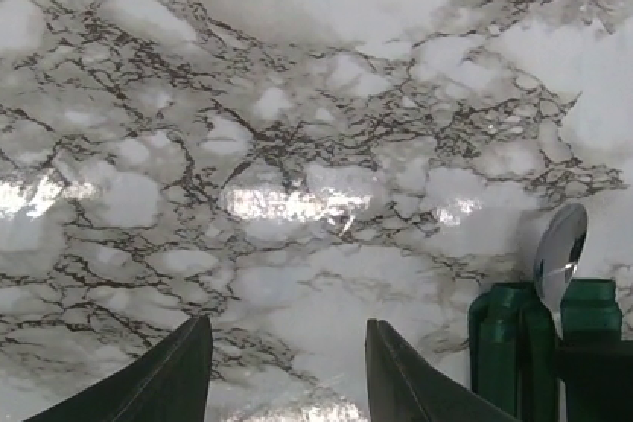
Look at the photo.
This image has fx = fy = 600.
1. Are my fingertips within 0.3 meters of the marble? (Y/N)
Y.
